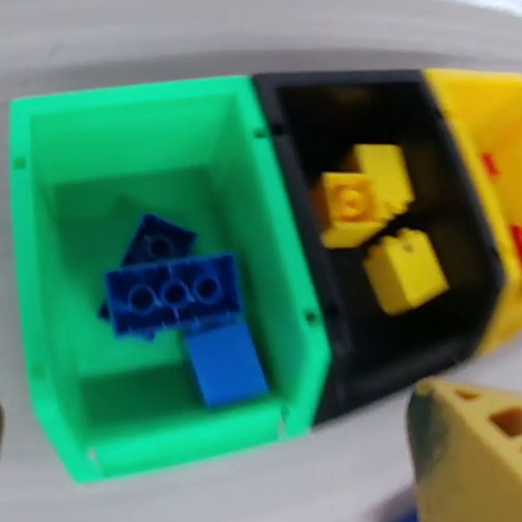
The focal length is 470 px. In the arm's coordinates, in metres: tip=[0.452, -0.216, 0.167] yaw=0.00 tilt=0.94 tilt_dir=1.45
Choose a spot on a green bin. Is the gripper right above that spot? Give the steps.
Green bin: pixel (26, 256)
Where the gripper would land: (149, 408)
Offset right in the image ≈ -0.058 m
Offset up in the image ≈ 0.059 m
Image right, in the arm's axes = (cos(yaw), sin(yaw)) = (cos(0.00), sin(0.00)) = (1.000, 0.000)
Image up, in the arm's axes = (-sin(yaw), cos(yaw)) = (0.000, 1.000)
Move = offset right · image right + offset up · image up = -0.058 · (1.000, 0.000) + 0.059 · (0.000, 1.000) = (-0.058, 0.059) m
New position = tip + move = (0.452, -0.216) + (-0.058, 0.059) = (0.394, -0.157) m
Length of the move = √((-0.058)² + 0.059²) = 0.083 m
Lined up (within 0.02 m)? 0.083 ≥ 0.02, so no
